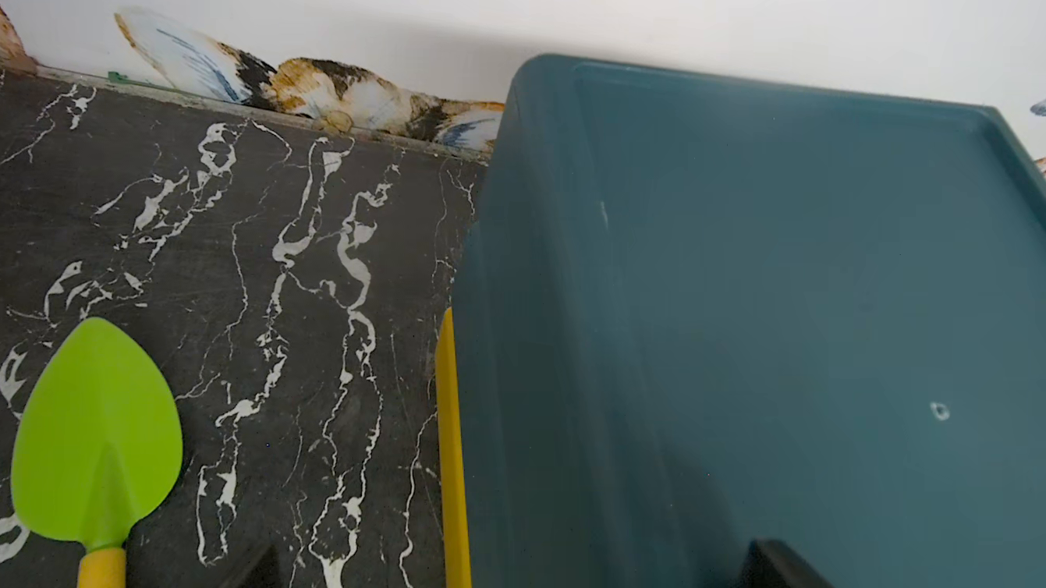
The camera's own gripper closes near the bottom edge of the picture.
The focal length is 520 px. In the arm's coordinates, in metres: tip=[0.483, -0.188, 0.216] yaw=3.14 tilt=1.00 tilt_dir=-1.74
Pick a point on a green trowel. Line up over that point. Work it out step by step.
Green trowel: at (94, 472)
Going straight down, the gripper lands at: (413, 582)
Error right in the image ≈ -0.159 m
Error up in the image ≈ 0.045 m
Image right, in the arm's axes = (cos(yaw), sin(yaw)) = (cos(3.14), sin(3.14)) = (-1.000, 0.002)
Image up, in the arm's axes = (-sin(yaw), cos(yaw)) = (-0.002, -1.000)
Move = error right × image right + error up × image up = -0.159 × (-1.000, 0.002) + 0.045 × (-0.002, -1.000) = (0.159, -0.045) m
Target = tip + move = (0.483, -0.188) + (0.159, -0.045) = (0.642, -0.233) m
Distance to move = √(0.159² + (-0.045)²) = 0.165 m
Lined up before moving (within 0.02 m)? 0.165 ≥ 0.02, so no
